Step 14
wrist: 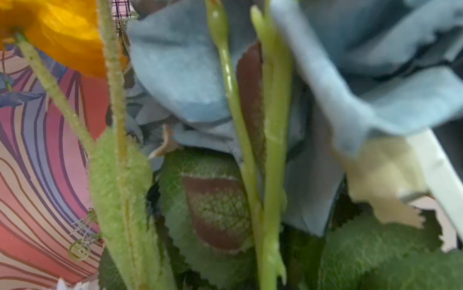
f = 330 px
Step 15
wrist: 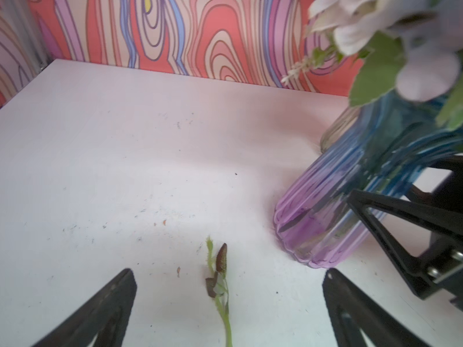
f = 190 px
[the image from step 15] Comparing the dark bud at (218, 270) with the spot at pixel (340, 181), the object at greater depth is the dark bud at (218, 270).
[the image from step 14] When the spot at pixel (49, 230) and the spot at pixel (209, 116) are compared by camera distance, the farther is the spot at pixel (49, 230).
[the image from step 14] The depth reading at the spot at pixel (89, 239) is 0.62 m.
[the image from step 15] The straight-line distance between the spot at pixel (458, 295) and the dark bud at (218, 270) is 0.20 m.
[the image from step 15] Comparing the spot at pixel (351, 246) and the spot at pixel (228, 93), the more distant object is the spot at pixel (228, 93).
